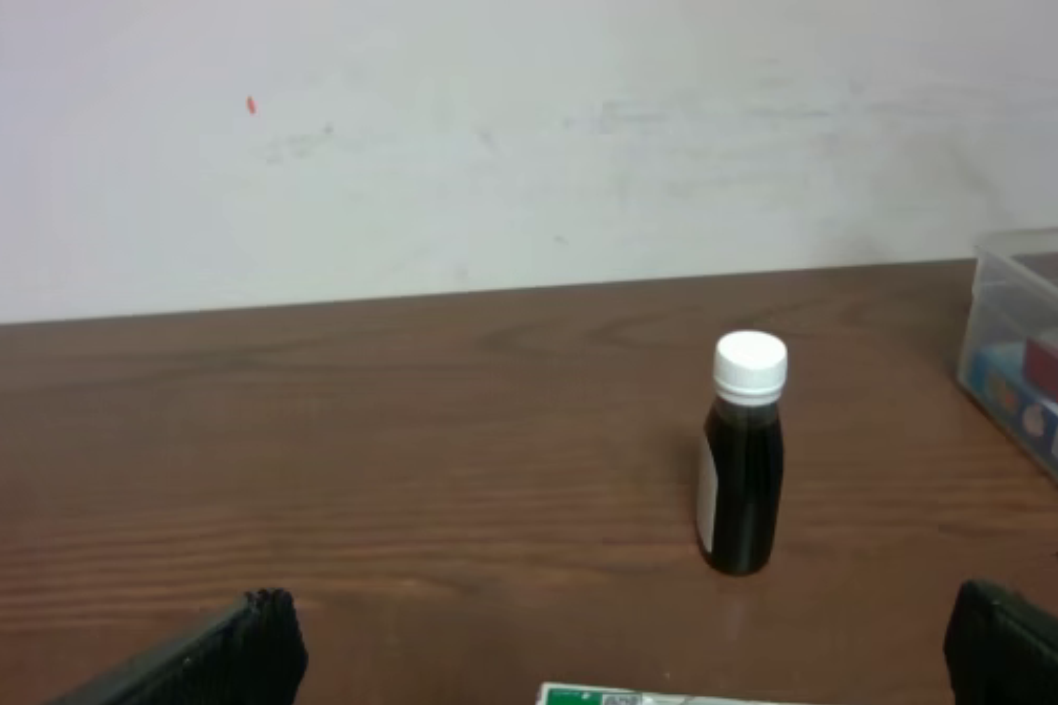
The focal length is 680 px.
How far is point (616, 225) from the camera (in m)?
0.59
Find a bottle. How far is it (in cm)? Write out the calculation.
Location: (744, 443)
Edges: (702, 450), (781, 455)
Apparent size = √((781 − 702)² + (455 − 450)²) = 79 px
Physical size ≈ 3.4 cm
Depth = focal length × physical size / apparent size = 680 × 3.4 / 79 = 29.3 cm
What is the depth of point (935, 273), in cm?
62.0
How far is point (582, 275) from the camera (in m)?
0.61
